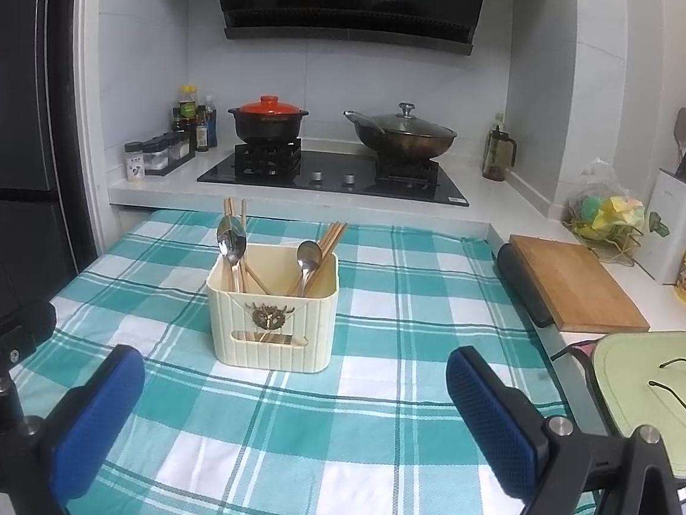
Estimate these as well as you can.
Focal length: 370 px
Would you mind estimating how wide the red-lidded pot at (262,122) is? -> Just about 19.6 cm.
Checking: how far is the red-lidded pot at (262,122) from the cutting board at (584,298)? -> Roughly 90.7 cm.
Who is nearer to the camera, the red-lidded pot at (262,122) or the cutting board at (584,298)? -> The cutting board, I think.
